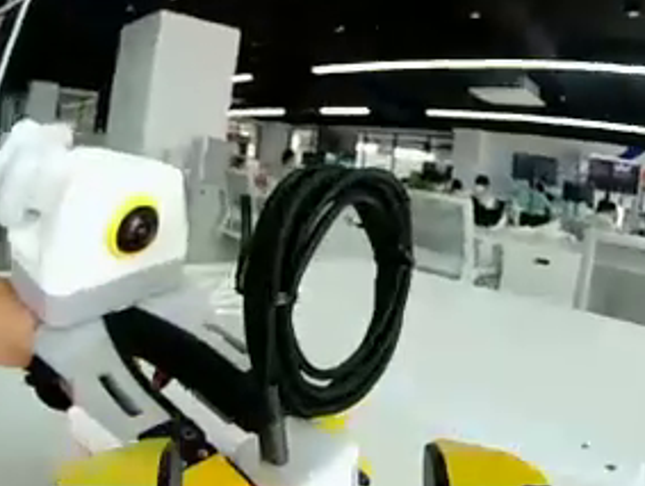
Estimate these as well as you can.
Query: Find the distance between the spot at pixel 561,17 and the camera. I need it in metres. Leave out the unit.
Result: 3.30
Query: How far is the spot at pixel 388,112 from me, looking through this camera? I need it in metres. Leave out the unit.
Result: 4.94
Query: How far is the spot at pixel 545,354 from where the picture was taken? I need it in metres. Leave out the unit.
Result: 0.54
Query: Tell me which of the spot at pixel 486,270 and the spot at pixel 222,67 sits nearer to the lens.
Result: spot at pixel 486,270
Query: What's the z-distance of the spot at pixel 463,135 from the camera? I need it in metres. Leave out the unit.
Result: 4.82
